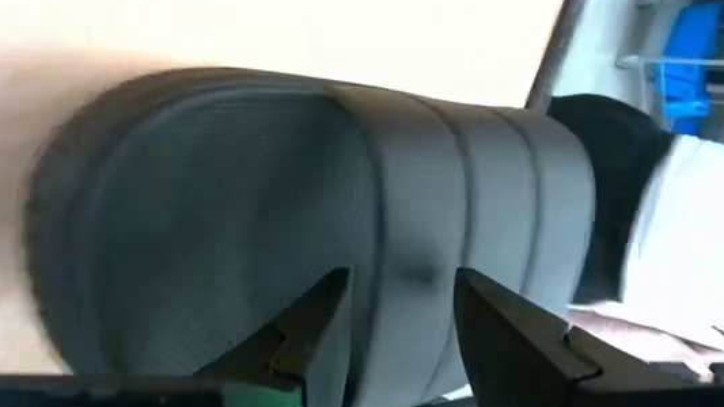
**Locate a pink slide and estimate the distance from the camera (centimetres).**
Not visible.

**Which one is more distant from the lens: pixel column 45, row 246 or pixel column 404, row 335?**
Pixel column 404, row 335.

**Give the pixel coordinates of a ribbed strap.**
column 427, row 191

